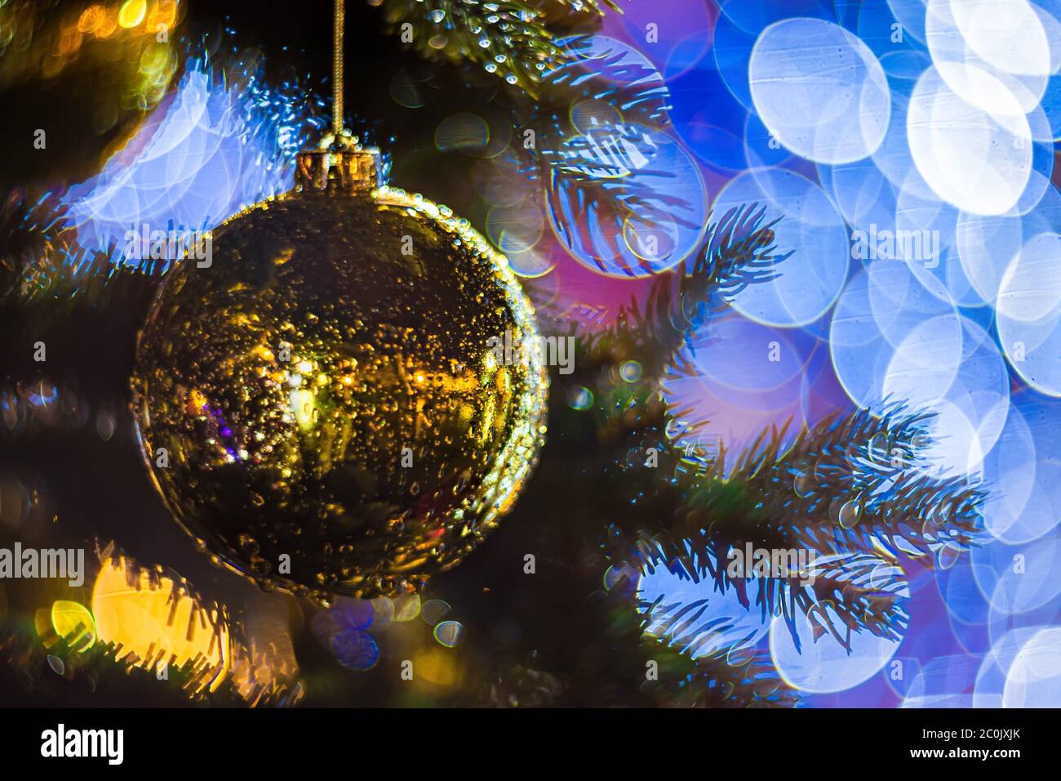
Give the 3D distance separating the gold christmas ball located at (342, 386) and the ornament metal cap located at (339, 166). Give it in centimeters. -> 4.4cm
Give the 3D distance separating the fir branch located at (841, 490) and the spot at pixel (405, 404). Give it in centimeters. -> 11.5cm
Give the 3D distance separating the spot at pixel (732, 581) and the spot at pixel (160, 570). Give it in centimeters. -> 14.5cm
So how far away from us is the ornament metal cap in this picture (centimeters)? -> 21.6cm
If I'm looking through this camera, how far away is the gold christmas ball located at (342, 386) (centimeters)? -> 20.1cm
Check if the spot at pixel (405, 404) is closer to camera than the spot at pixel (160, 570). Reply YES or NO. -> YES
